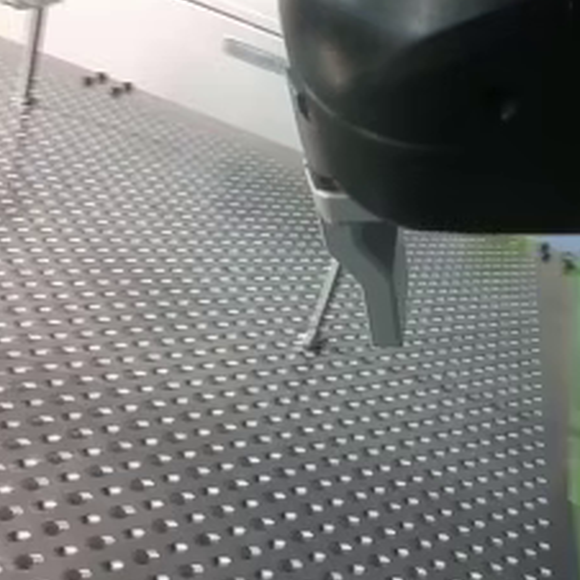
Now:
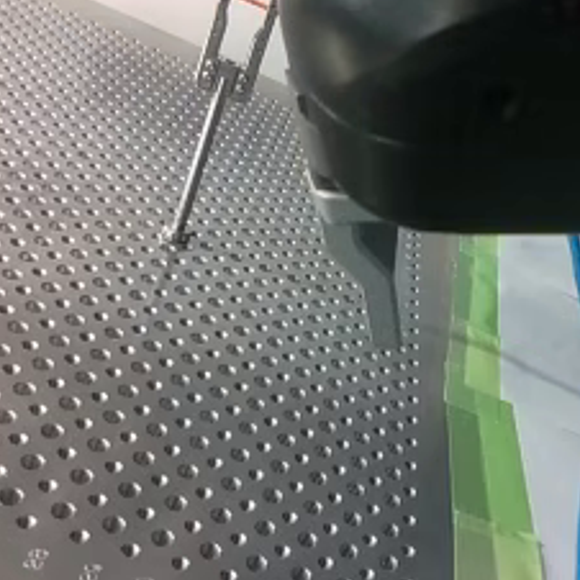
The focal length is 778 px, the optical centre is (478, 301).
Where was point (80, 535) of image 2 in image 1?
out of view
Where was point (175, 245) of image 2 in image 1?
[312, 351]
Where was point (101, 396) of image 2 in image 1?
[251, 502]
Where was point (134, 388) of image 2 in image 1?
[281, 494]
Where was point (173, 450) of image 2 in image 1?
[317, 555]
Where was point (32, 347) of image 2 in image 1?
[189, 456]
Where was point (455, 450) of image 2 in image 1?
out of view
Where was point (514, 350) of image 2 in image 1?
out of view
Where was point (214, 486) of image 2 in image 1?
out of view
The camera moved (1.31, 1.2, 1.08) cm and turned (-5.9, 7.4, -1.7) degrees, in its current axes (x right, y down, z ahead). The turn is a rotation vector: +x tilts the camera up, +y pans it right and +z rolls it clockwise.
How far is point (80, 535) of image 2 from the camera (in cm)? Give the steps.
Same point in image 1: out of view, so can't triangulate
Estimated depth ≈ 31.1 cm
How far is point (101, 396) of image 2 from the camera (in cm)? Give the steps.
Same point in image 1: (251, 502)
Lens distortion: small
Corrected for the turn = (251, 502) rotated by (5.9, -7.4, 1.7) degrees = (138, 417)
Parallax in x = 138 − 101 = 37 px
Pixels from centre = 138 − 478 = -340 px
Depth = (focal length × move right − pixels from centre × move ahead) ÷ parallax = (778 × 1.31 − (-340) × 1.08) ÷ 37 = (1019.18 − (-367.2)) ÷ 37 = 1386.38 ÷ 37 = 37.5 cm
